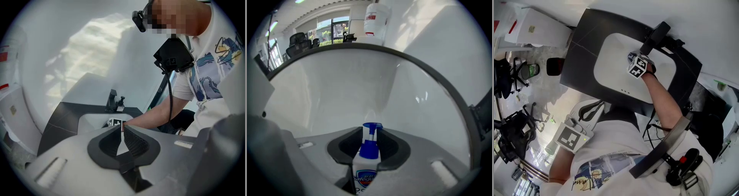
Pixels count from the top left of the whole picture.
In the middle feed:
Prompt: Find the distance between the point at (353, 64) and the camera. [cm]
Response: I'd say 12.3 cm.

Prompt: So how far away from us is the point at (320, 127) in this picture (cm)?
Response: Around 13.3 cm.

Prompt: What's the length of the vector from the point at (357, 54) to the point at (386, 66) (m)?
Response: Around 0.077 m.

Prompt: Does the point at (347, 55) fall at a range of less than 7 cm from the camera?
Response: no

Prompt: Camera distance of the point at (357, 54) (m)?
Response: Approximately 0.118 m.

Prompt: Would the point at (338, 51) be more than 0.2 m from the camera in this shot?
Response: no

